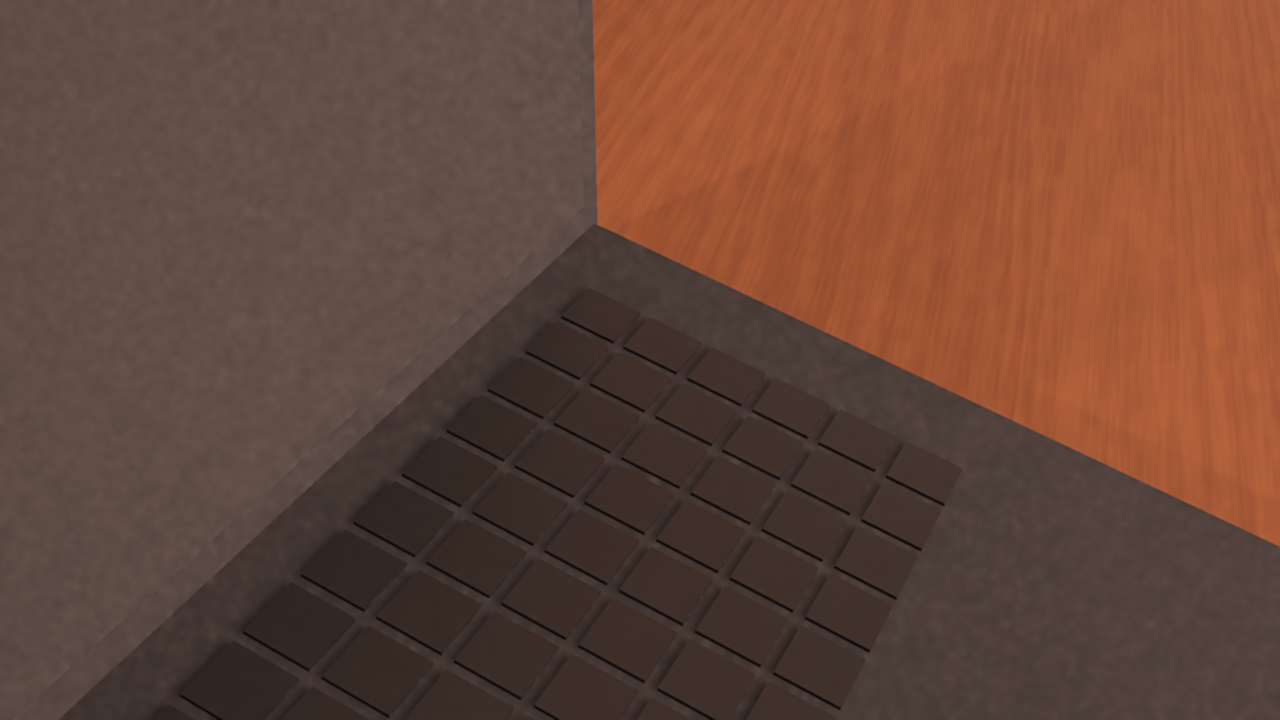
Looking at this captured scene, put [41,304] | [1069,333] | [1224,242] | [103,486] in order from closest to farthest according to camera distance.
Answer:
[41,304] < [103,486] < [1069,333] < [1224,242]

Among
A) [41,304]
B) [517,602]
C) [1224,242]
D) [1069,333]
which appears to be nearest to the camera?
[41,304]

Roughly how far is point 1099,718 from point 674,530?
0.338 feet

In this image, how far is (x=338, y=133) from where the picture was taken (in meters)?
0.313

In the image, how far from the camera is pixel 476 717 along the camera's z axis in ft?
0.976

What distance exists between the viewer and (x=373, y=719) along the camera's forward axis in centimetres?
29.3

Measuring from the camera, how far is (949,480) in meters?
0.383

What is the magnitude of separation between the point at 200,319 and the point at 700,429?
136mm

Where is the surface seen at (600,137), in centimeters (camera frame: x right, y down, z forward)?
(-1.3, -7.4, 50.0)

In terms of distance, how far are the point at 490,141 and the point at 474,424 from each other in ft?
0.230

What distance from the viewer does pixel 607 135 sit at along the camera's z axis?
19.74 inches

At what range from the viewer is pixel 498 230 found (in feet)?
1.268

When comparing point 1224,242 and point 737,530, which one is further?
point 1224,242

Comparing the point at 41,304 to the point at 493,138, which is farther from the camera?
the point at 493,138

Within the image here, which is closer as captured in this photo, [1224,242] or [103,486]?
[103,486]

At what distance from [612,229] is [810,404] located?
0.324ft

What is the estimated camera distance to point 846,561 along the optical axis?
1.157 feet

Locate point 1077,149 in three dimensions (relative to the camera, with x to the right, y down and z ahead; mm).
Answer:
(164, -79, 565)

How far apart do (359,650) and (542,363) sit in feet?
0.345

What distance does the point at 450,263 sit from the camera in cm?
36.8

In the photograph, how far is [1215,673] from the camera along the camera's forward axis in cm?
35.2

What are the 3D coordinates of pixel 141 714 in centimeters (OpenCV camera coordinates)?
(-9.4, 6.7, 28.3)

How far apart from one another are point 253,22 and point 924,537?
19.5 cm
